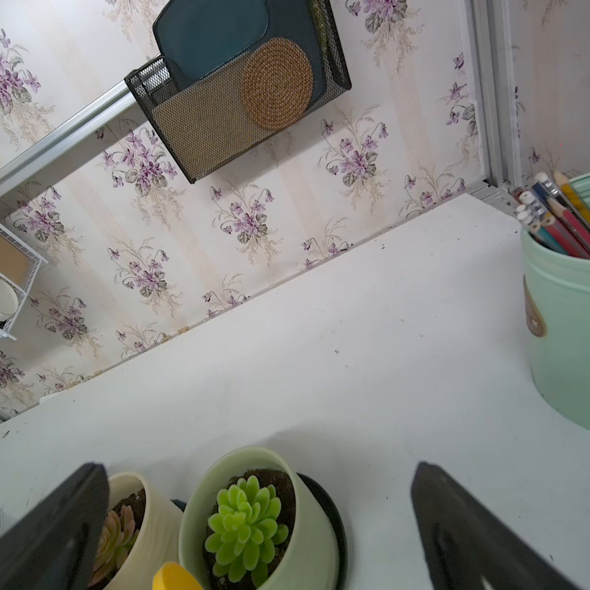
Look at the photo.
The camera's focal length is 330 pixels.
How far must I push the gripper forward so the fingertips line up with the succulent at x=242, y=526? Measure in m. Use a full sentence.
The approach-axis offset between the TCP and the succulent at x=242, y=526 is 0.079 m.
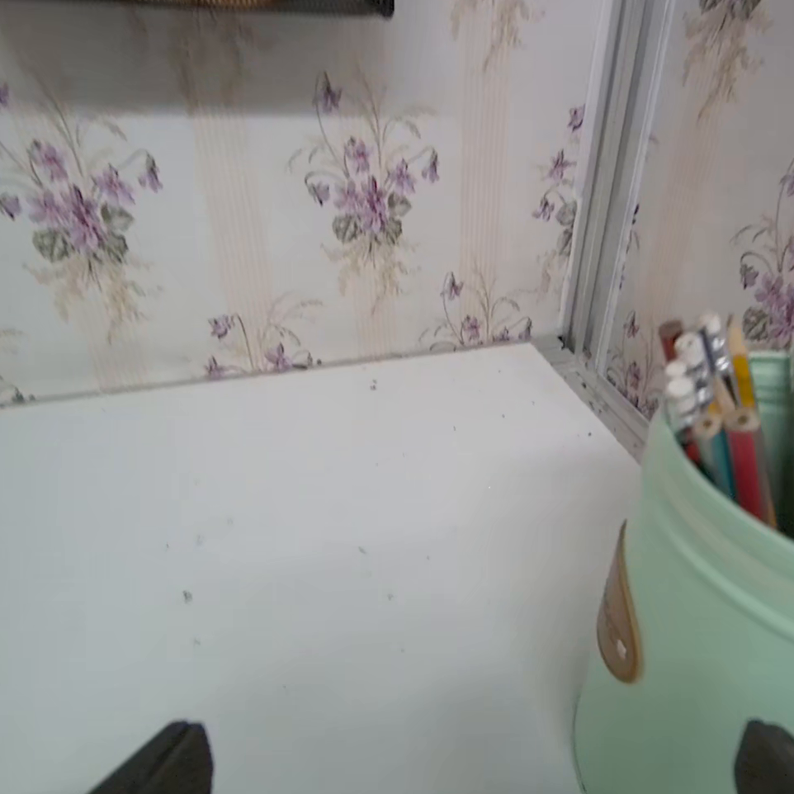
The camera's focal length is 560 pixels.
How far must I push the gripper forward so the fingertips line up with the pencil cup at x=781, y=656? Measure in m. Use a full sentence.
The approach-axis offset between the TCP and the pencil cup at x=781, y=656 is 0.033 m.
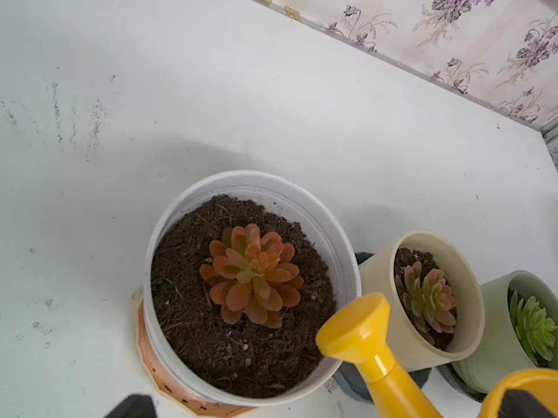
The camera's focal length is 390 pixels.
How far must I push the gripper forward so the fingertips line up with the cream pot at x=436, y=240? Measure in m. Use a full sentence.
The approach-axis offset between the TCP and the cream pot at x=436, y=240 is 0.234 m.
